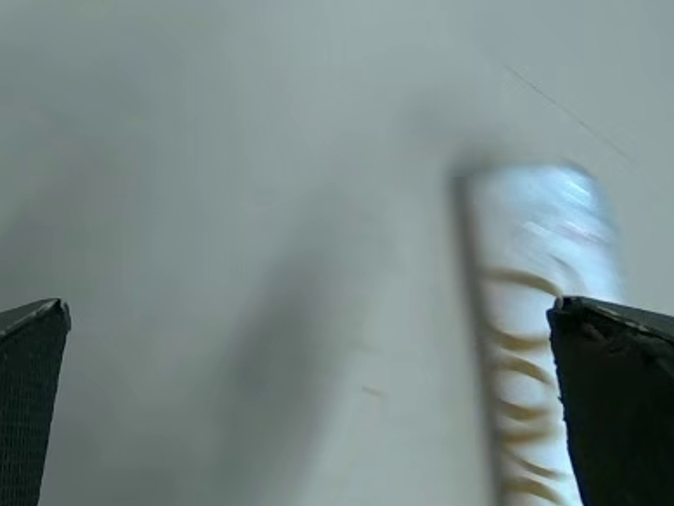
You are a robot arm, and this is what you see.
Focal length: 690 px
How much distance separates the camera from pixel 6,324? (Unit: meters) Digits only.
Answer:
0.078
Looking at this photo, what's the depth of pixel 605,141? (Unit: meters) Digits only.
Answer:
0.297
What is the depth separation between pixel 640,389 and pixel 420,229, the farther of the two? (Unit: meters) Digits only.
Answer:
0.134
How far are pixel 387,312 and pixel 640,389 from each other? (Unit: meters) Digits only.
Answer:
0.115
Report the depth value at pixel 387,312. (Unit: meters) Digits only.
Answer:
0.194
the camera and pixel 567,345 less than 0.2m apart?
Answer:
yes
